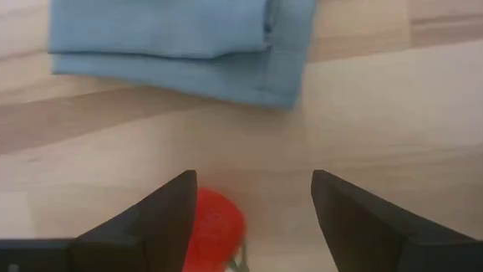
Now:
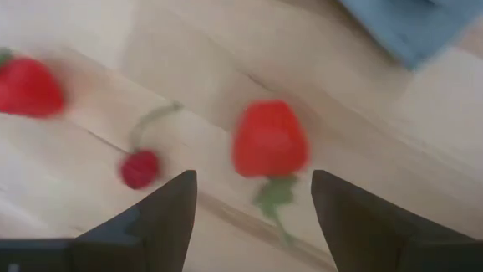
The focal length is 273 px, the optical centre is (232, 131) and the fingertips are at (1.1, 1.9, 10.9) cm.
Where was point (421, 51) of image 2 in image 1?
[288, 91]
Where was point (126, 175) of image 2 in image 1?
out of view
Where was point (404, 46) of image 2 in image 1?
[270, 95]
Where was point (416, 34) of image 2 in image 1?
[271, 80]
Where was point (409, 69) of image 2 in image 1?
[290, 109]
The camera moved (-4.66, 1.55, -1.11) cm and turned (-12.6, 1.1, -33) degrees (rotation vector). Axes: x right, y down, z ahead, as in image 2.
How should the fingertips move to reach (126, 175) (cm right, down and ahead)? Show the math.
Same point in image 1: out of view, so can't triangulate
Depth ≈ 17.0 cm
Right of the camera = (x - centre x) · depth / focal length = (126 - 232) · 17.0 / 273 = -6.6 cm
Down from the camera = (y - centre y) · depth / focal length = (175 - 131) · 17.0 / 273 = 2.7 cm
From the fingertips = (right, down, depth) - fingertips = (-6.6, 2.7, 17.0) - (1.1, 1.9, 10.9) = (-7.7, 0.8, 6.1) cm
Is that point where the fingertips would close? no
